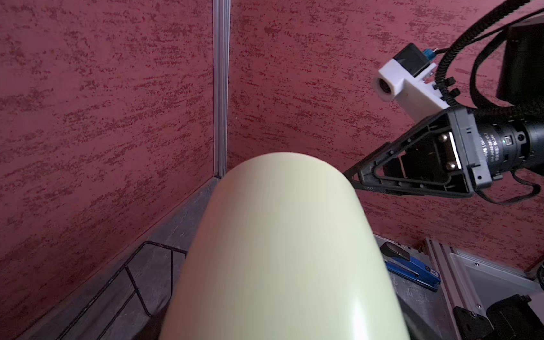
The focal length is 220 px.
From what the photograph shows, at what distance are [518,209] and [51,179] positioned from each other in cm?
100.6

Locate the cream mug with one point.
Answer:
(286, 270)

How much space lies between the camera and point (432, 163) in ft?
0.576

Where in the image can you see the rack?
(136, 286)

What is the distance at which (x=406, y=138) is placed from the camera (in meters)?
0.173

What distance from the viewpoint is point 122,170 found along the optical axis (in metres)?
0.458

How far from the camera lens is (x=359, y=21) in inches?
19.97

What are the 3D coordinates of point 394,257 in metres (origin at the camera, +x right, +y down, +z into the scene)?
(0.312, 0.209, 0.529)

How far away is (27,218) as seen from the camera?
33.3cm

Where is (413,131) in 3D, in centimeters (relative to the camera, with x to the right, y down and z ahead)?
(11.6, -2.9, 17.1)

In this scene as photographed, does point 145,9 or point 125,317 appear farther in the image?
point 145,9

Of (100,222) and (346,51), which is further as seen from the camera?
(346,51)

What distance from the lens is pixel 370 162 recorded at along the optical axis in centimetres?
18.2

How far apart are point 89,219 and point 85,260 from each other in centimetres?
8.2

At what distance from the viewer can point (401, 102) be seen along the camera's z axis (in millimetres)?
240

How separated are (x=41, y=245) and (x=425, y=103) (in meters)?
0.568

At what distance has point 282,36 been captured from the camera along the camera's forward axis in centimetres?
58.1

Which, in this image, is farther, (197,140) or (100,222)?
(197,140)

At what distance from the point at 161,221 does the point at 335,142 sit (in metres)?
0.526
